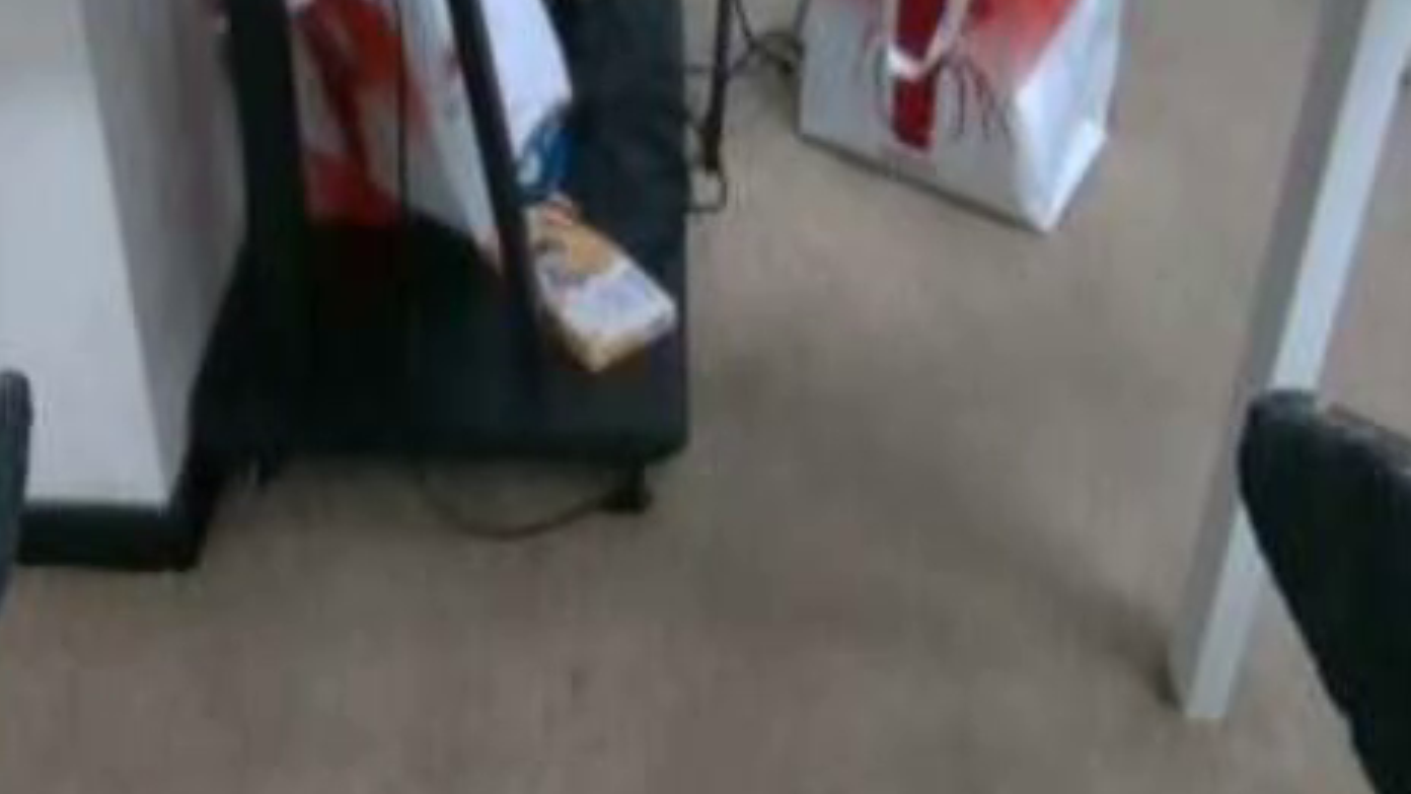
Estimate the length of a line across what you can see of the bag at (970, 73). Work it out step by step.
Physical size ≈ 32.1 cm
Opposite edges: (804, 61), (1113, 85)
Size in the image = sqrt((1113 - 804)^2 + (85 - 61)^2) = 310 px
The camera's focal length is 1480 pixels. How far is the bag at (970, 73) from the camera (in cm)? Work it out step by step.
Depth = focal length * physical size / size in the image = 1480 * 32.1 / 310 = 153.3 cm
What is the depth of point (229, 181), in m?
1.34
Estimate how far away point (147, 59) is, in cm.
112.8
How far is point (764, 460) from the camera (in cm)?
128.5
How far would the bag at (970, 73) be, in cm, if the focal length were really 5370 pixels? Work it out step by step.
Depth = focal length * physical size / size in the image = 5370 * 32.1 / 310 = 556.1 cm
